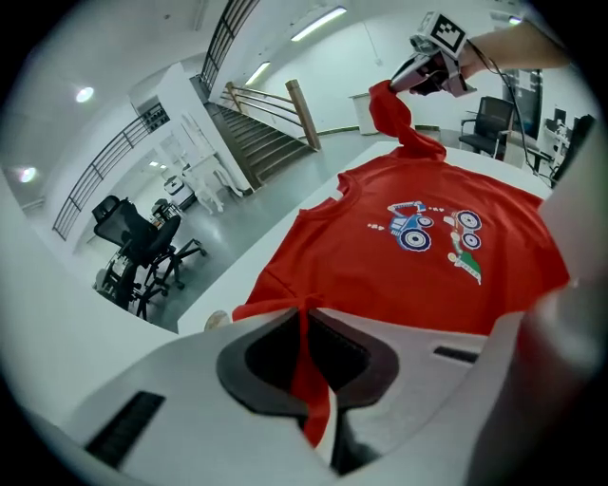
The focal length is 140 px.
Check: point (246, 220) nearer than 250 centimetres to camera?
Yes.
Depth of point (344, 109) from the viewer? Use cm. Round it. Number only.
245
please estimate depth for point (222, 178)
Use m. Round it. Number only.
2.42
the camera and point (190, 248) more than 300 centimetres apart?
No.
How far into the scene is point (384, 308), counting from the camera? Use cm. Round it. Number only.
12
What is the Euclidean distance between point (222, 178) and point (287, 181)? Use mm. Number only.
1502
